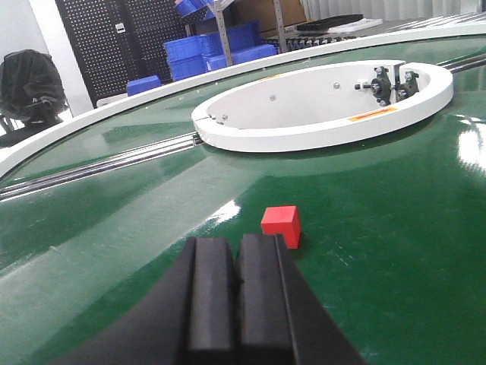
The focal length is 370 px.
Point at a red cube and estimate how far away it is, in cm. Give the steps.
Pixel: (281, 220)
Edge pixels: (261, 227), (300, 227)
Apparent span = 300 - 261 = 39 px
Real span ≈ 4.4 cm
Distance = focal length × real span / apparent span = 370 × 4.4 / 39 = 41.7 cm
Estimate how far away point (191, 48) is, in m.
3.43
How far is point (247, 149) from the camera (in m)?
0.70
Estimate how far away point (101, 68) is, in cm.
426.1
